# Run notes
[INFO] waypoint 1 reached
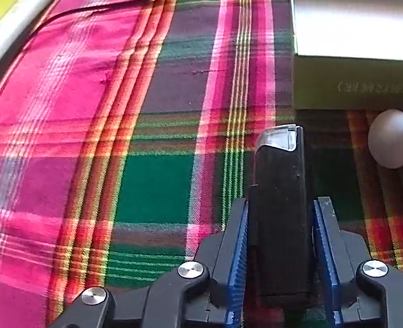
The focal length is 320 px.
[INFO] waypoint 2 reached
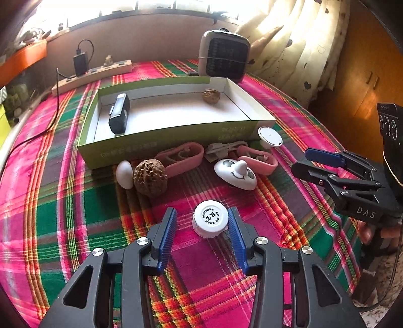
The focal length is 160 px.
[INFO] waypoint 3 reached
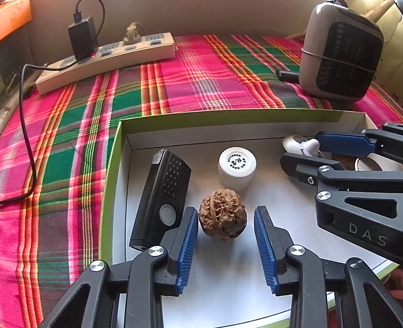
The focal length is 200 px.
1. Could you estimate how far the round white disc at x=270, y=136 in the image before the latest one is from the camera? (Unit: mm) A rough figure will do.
Somewhere near 168 mm.
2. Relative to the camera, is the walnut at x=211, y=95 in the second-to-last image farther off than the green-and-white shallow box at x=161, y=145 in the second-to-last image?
yes
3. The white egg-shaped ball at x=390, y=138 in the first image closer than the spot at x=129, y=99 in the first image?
yes
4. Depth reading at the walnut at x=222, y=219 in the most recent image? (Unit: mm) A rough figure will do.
108 mm.
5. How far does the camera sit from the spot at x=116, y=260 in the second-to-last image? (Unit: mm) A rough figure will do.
It's 63 mm away.
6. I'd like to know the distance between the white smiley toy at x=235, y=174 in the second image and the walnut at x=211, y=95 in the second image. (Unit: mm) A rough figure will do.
Close to 161 mm.
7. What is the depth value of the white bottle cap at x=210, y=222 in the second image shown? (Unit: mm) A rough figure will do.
Somewhere near 111 mm.
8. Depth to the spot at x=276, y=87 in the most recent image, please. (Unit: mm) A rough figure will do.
Depth: 236 mm.
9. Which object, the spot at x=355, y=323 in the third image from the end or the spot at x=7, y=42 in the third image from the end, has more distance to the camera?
The spot at x=7, y=42 in the third image from the end is farther.
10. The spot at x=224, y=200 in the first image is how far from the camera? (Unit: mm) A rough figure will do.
It's 141 mm away.
